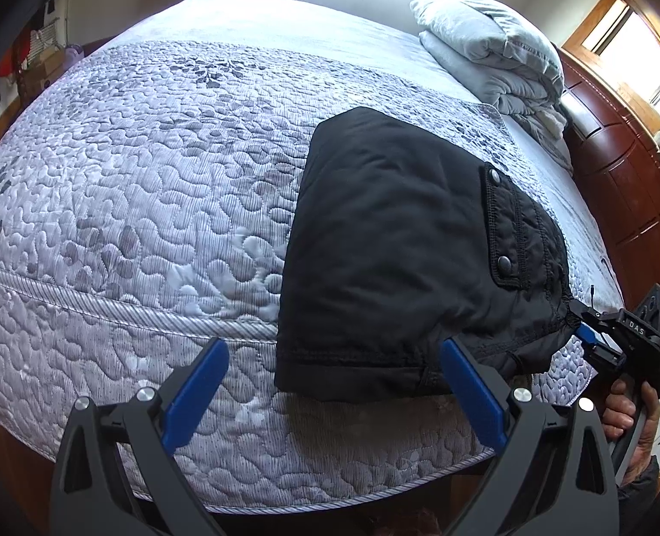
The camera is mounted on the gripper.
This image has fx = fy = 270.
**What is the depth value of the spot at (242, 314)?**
7.5 in

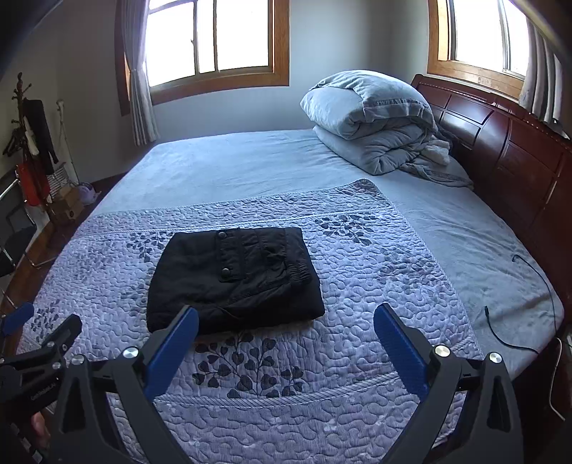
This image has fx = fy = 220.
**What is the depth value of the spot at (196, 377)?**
12.1 in

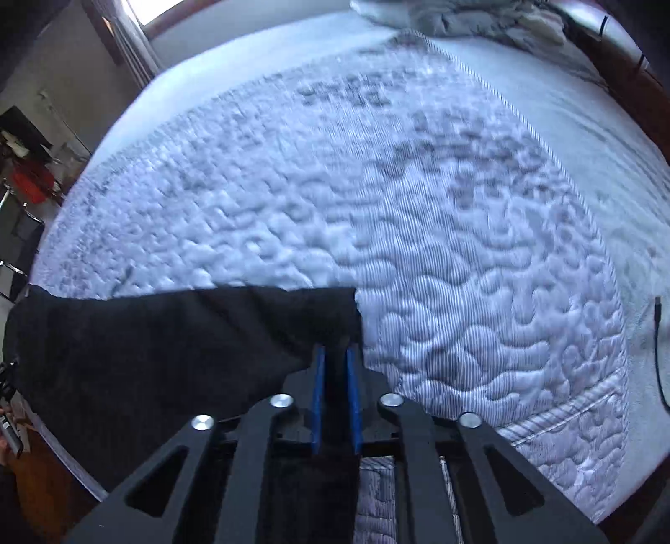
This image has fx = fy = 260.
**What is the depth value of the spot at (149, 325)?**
6.3 in

